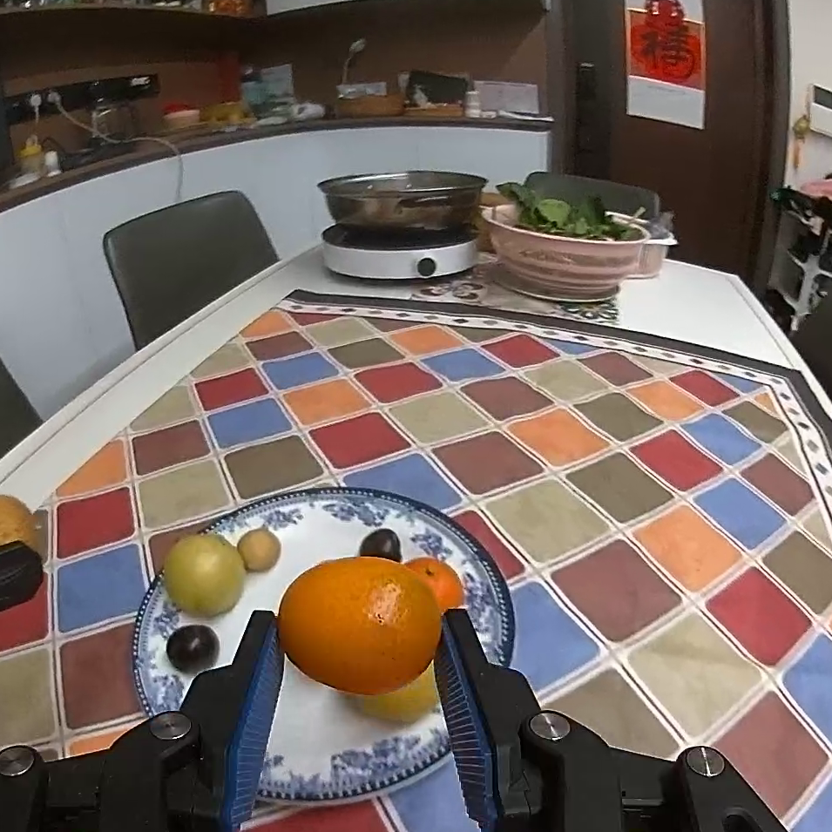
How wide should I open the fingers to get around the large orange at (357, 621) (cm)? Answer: That'd be about 3.5 centimeters.
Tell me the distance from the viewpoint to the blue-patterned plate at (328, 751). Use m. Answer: The blue-patterned plate at (328, 751) sits about 0.236 meters away.
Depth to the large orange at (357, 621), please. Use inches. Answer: Approximately 4.1 inches.
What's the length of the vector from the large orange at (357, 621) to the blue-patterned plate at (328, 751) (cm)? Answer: Approximately 16.7 centimeters.
